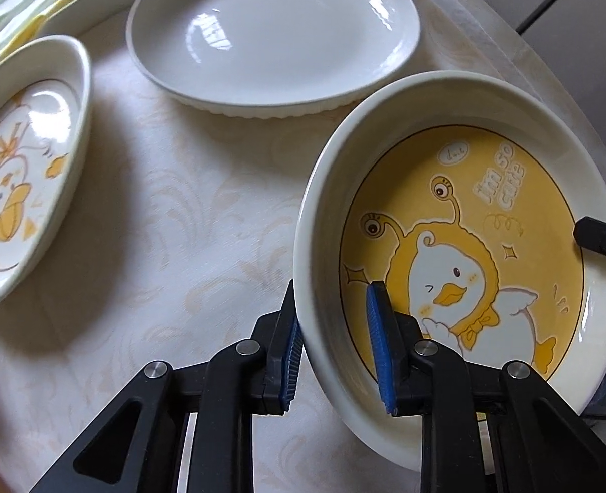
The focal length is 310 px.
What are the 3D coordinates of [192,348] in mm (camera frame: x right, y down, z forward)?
(-50, 46, 127)

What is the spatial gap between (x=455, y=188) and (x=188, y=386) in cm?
13.3

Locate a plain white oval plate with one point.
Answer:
(273, 30)

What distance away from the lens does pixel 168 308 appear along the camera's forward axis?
13.0cm

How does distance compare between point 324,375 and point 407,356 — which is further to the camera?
point 324,375

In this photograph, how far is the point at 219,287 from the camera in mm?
134

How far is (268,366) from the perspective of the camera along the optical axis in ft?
0.255

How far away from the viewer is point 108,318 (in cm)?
12.5

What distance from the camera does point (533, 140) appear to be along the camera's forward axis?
0.418 feet

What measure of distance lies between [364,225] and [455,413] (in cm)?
8.2

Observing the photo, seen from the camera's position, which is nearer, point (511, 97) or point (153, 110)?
point (511, 97)

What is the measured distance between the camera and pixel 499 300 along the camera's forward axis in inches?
4.84

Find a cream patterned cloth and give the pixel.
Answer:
(177, 215)

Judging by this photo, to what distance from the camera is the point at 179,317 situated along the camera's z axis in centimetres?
12.9

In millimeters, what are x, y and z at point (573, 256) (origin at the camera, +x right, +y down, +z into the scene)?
(156, 10, 128)

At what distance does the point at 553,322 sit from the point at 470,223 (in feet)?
0.257

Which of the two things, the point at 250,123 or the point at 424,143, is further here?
the point at 250,123

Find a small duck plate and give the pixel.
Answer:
[12,165]

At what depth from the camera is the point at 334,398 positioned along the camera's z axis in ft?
0.322

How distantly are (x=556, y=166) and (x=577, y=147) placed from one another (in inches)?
0.75
